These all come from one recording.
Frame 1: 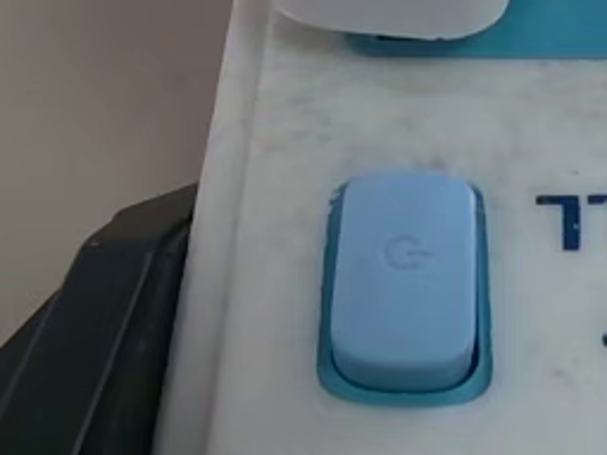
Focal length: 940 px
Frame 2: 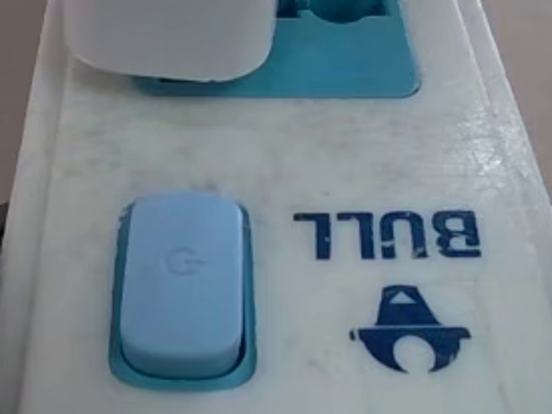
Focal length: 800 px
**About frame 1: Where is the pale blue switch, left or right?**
right

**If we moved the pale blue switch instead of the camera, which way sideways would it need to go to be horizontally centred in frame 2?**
right

